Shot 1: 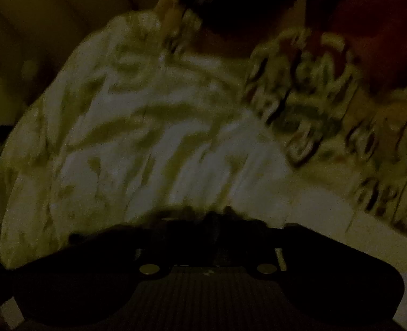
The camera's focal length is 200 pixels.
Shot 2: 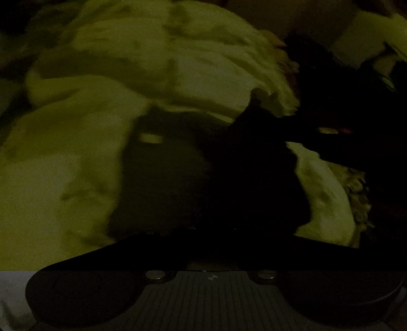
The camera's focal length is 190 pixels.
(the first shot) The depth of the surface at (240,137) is 0.258m.
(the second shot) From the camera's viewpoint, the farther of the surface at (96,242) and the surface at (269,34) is the surface at (269,34).
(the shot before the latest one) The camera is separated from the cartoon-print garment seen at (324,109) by 0.224m.
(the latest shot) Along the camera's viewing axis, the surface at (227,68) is 0.389m out.
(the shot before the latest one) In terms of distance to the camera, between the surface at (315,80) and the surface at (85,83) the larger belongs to the surface at (85,83).
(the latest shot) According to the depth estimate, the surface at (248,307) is 0.045m from the camera.
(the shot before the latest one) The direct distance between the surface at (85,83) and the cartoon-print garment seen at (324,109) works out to 0.394m.
